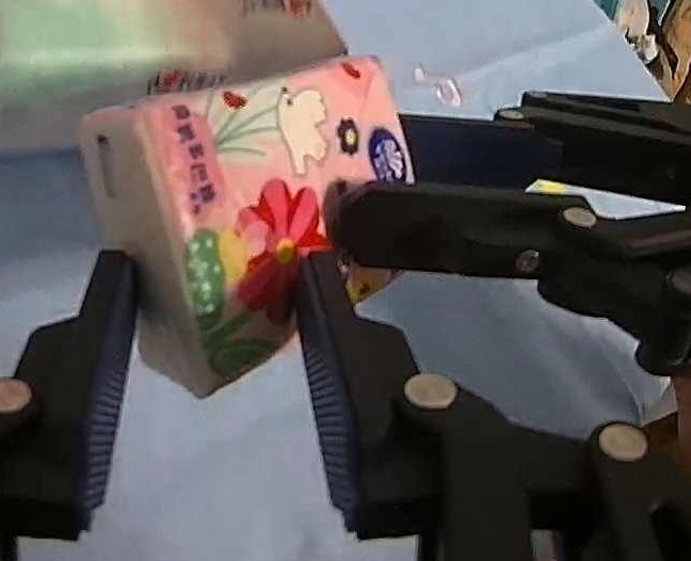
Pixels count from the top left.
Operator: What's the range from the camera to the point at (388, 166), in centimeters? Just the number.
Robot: 14.5
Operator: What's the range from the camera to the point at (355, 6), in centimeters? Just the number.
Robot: 32.2
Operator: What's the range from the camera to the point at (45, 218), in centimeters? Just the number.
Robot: 19.3
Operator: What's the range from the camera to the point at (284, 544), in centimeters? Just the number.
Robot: 19.5
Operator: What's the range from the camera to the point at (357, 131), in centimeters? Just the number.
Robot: 13.8
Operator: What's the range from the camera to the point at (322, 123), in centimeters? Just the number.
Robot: 13.1
